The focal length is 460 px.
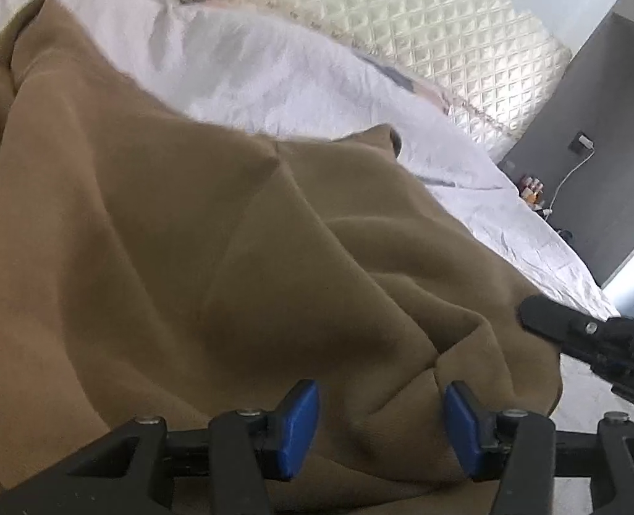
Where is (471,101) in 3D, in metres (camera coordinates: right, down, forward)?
(0.453, -0.478, 1.278)

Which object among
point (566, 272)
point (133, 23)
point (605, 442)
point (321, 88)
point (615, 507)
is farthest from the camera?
point (566, 272)

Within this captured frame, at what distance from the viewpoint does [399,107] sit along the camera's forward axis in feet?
2.857

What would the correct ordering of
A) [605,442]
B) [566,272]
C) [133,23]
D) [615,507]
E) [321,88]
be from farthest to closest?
1. [566,272]
2. [321,88]
3. [133,23]
4. [605,442]
5. [615,507]

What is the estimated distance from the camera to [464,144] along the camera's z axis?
100.7cm

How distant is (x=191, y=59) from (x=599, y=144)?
152.2 cm

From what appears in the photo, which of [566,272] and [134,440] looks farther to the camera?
[566,272]

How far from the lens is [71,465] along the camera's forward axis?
0.248ft

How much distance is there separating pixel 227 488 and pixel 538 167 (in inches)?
69.02

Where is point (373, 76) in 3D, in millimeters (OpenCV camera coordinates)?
(100, -349, 833)

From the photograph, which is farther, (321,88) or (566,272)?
(566,272)

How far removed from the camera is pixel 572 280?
899 millimetres

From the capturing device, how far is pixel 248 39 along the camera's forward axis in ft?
2.220

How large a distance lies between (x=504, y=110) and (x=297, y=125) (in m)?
0.921

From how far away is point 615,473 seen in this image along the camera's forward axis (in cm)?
6.2

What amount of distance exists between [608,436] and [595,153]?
5.870 feet

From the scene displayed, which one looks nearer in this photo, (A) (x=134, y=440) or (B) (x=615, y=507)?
(B) (x=615, y=507)

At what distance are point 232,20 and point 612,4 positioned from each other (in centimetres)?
141.5

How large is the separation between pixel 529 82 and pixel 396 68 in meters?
0.513

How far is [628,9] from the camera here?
1142mm

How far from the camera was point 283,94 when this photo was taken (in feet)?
2.324

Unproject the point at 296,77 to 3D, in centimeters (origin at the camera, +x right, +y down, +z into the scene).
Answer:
(-4.1, -29.8, 72.5)

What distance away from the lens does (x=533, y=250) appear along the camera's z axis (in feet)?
3.089
